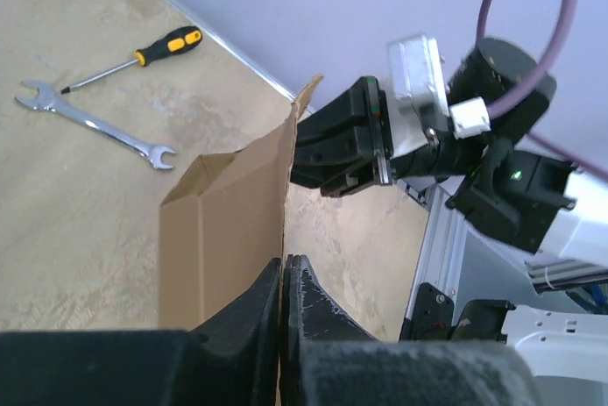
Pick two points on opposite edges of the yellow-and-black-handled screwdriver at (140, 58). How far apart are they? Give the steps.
Real size ≈ 19.3 cm
Opposite edges: (62, 93), (201, 31)
Size in the image = √((201 - 62)² + (93 - 31)²) = 152 px
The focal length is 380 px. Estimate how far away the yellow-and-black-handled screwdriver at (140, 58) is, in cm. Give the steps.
Depth = focal length × real size / size in the image = 380 × 19.3 / 152 = 48.2 cm
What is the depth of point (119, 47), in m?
0.47
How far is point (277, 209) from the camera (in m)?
0.15
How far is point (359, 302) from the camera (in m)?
0.53
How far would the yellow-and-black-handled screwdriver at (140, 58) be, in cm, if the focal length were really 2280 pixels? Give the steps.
Depth = focal length × real size / size in the image = 2280 × 19.3 / 152 = 289.5 cm
